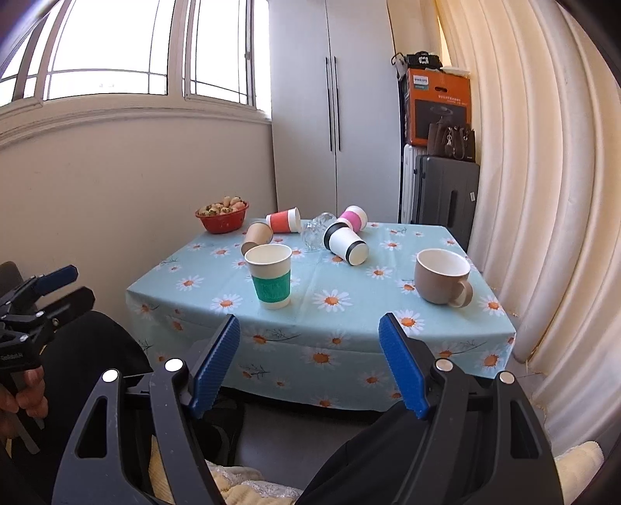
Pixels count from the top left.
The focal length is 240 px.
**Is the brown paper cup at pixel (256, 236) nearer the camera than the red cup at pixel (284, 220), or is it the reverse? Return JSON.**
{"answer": "brown paper cup"}

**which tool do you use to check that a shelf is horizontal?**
a spirit level

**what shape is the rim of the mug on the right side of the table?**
round

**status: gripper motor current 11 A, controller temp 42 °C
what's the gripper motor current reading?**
The gripper motor current is 11 A.

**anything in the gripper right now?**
No, the jaws are open and empty.

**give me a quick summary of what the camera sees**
A gripper faces a table with a blue floral cloth, holding several paper cups, a mug and a red basket, with a tall cabinet and stacked luggage behind it.

